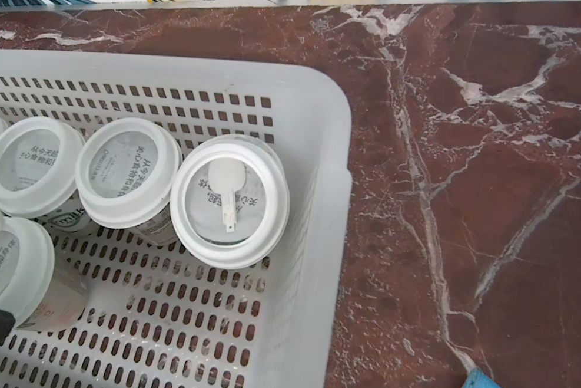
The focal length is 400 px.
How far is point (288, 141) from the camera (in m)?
0.260
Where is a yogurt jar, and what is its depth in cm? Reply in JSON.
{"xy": [132, 155], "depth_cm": 26.9}
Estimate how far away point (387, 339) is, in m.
0.263
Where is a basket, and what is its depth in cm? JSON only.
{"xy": [183, 376], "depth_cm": 27.4}
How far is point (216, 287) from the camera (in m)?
0.294
